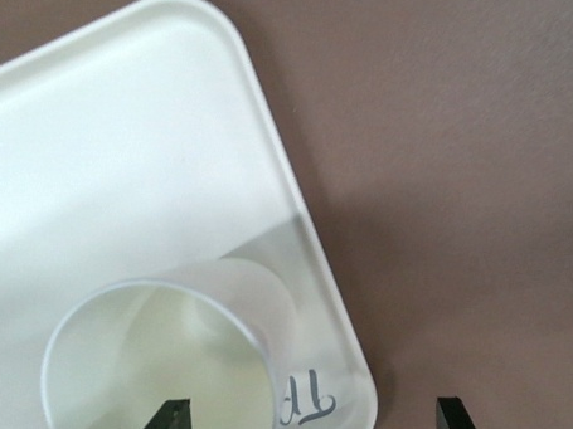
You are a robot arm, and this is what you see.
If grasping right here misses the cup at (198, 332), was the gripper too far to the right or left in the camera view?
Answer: right
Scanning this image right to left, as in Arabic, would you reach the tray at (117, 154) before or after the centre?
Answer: after
